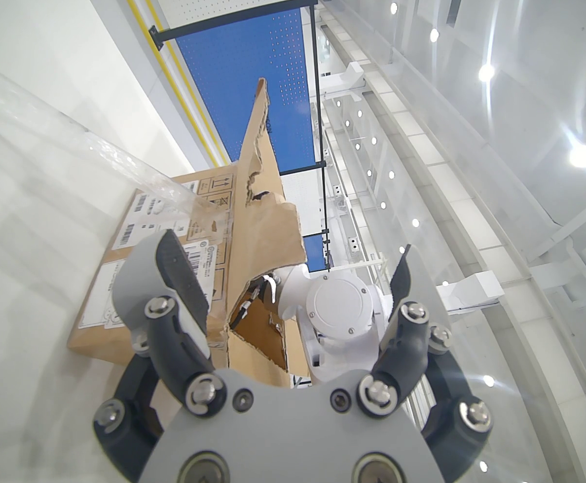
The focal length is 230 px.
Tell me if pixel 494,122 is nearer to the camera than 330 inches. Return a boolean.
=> True
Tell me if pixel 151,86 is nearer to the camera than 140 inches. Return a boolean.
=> True
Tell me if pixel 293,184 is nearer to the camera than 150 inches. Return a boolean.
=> True
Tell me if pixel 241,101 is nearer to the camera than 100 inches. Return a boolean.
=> True
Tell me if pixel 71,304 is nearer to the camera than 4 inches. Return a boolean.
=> False
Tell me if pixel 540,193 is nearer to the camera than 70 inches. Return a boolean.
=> False
